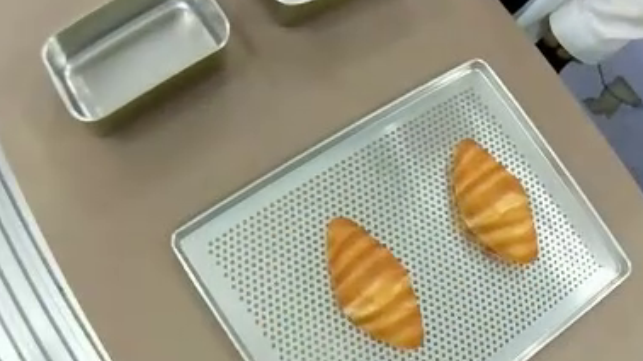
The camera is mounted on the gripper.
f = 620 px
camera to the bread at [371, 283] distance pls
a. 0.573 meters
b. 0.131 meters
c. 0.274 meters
a
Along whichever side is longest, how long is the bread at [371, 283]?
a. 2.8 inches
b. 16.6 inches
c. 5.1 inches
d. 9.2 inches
c
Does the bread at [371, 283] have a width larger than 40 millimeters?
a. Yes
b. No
a
